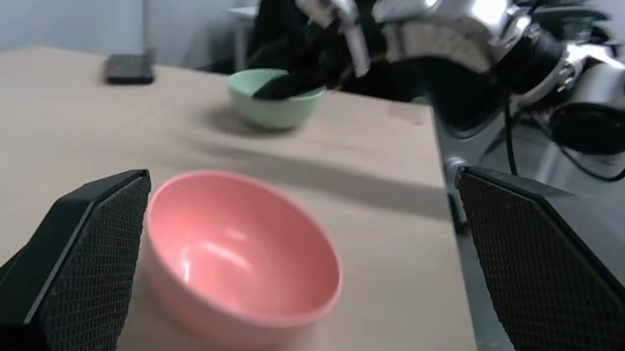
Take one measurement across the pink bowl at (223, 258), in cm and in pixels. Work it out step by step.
Actual size ≈ 12.7 cm
Endpoints: (146, 256), (337, 261)
Size in the image = √((337 - 146)² + (261 - 256)²) = 191 px
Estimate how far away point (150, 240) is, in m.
0.275
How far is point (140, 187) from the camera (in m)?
0.096
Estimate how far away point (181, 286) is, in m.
0.254
